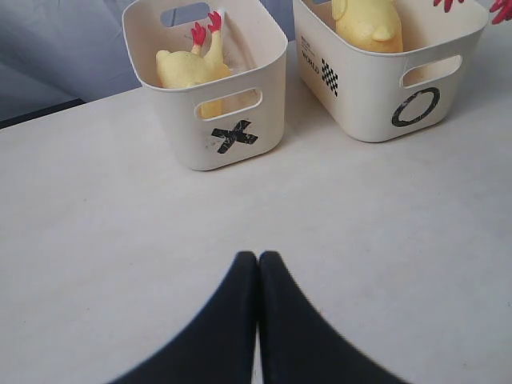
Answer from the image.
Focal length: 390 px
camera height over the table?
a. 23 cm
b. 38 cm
b. 38 cm
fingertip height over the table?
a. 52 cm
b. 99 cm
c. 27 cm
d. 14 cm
c. 27 cm
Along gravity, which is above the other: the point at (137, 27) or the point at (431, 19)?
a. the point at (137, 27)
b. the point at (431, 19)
a. the point at (137, 27)
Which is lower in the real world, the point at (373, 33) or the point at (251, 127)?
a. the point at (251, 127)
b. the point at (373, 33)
a. the point at (251, 127)
